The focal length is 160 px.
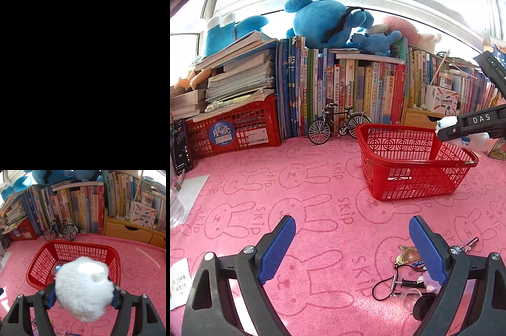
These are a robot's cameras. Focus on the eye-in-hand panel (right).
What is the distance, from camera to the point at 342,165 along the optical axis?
12.85 inches

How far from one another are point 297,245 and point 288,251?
14 millimetres

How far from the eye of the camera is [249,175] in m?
0.299

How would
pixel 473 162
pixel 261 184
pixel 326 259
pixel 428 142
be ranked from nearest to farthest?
pixel 326 259 < pixel 473 162 < pixel 261 184 < pixel 428 142

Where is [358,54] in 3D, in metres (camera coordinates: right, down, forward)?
(0.048, -0.305, 0.344)

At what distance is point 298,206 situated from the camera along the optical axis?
0.773 ft

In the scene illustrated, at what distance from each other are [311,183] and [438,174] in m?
0.213

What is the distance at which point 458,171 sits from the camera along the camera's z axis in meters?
0.205

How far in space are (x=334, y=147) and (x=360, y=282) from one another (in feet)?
1.024

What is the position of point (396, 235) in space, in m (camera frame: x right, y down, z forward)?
(0.078, 0.091, 0.189)

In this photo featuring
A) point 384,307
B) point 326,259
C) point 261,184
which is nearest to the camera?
point 384,307

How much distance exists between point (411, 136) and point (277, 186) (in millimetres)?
292

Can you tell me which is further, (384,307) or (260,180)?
(260,180)

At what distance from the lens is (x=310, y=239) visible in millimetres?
188

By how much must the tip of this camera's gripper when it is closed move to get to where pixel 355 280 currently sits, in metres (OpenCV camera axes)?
(0.007, 0.085, 0.014)

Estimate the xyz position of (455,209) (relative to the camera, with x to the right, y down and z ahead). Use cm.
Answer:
(20.8, 7.2, 21.8)

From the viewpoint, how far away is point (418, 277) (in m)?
0.136

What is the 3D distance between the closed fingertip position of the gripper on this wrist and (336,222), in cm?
9.1

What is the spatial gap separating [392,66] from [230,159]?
52.9 cm

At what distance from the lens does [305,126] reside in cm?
43.1

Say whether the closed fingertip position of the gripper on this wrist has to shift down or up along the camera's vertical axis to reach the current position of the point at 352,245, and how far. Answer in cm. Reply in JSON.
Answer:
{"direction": "down", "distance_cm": 5.7}

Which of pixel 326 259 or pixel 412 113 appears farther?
pixel 412 113

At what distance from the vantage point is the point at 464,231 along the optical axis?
0.584 ft

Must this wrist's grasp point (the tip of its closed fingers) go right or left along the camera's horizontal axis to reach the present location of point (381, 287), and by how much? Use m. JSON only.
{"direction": "right", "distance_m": 0.036}

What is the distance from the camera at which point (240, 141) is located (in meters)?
0.387

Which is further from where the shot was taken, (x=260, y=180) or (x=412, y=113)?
(x=412, y=113)

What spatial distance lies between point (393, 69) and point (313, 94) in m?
0.248
